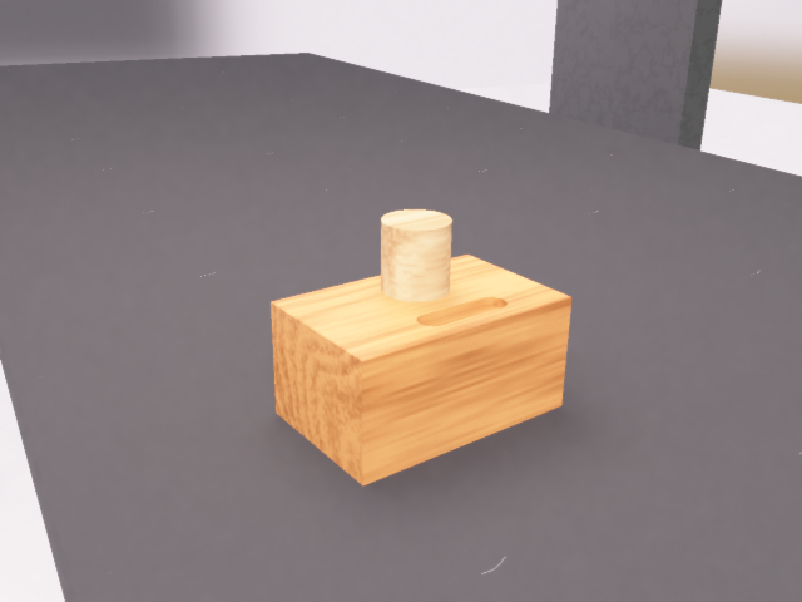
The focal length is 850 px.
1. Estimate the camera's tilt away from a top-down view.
68°
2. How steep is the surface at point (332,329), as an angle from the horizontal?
0°
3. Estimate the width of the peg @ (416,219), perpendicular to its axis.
0.03 meters
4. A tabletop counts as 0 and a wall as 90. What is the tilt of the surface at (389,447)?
90°
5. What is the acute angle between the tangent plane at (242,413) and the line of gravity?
90°
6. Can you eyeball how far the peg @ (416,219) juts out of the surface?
0.03 meters
